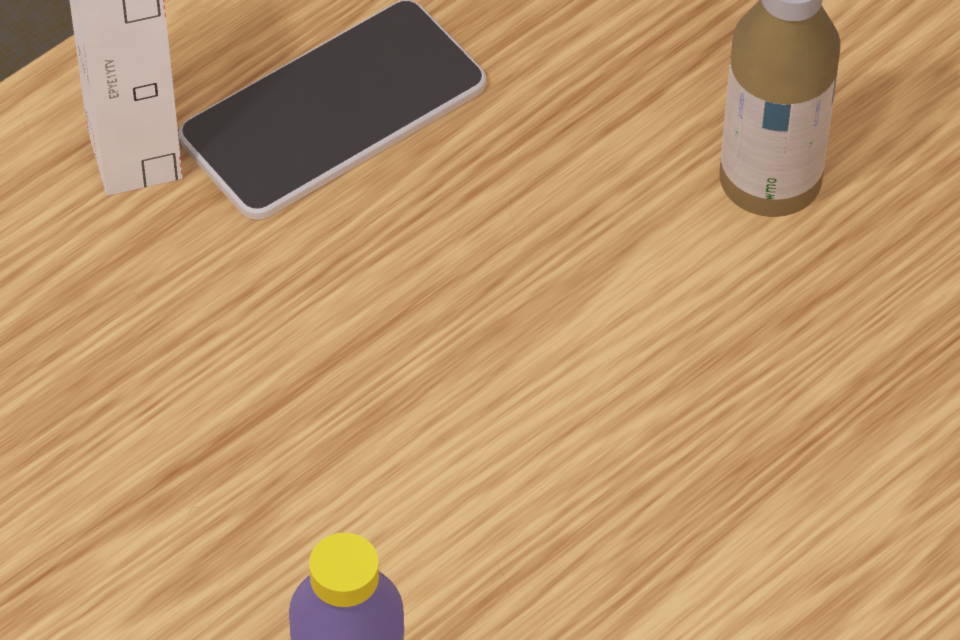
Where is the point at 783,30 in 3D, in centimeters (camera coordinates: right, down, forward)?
(14.8, -14.1, 171.9)

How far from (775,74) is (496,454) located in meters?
0.231

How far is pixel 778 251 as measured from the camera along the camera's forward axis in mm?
1808

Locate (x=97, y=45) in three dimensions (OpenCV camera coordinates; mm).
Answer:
(-187, -134, 1730)

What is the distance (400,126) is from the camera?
1.844 metres

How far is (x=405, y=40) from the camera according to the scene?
1.878 metres

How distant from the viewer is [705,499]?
5.643ft

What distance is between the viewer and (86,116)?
1.836 meters

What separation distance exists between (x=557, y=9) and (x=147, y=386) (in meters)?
0.322

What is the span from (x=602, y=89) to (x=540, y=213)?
89 millimetres

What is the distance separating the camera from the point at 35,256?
1.804 metres

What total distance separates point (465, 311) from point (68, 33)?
121.9 centimetres

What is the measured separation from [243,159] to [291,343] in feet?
0.376

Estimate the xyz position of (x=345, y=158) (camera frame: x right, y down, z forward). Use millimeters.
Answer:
(-70, -84, 1831)

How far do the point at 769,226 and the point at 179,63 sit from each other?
327mm

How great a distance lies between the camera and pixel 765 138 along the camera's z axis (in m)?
1.770

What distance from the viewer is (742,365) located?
1767 millimetres

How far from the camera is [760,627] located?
1.678m
